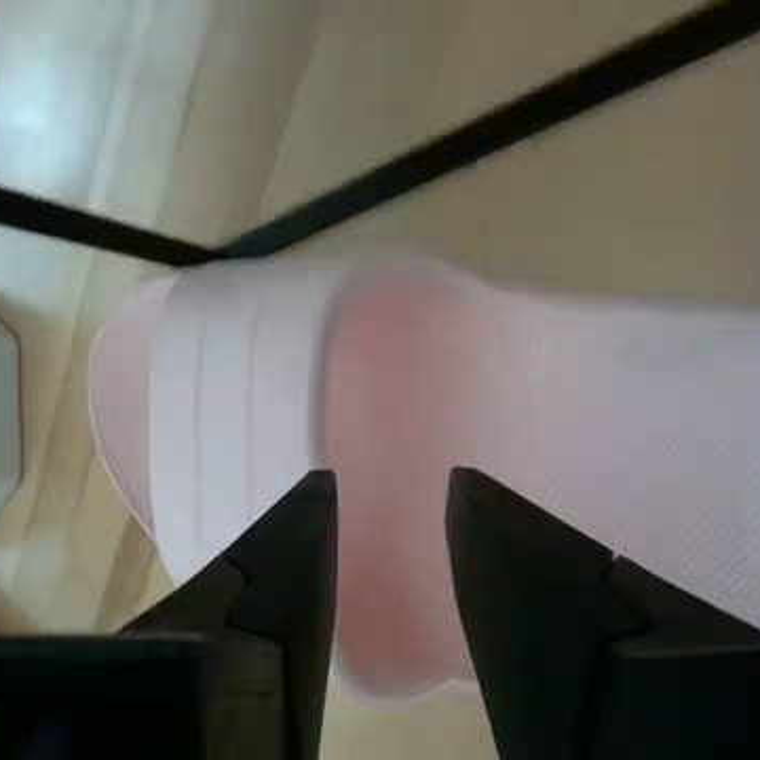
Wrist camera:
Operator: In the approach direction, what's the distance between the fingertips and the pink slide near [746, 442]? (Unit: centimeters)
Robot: 3.1cm.
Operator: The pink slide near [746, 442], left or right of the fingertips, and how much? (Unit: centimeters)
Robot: 7.9cm to the right.
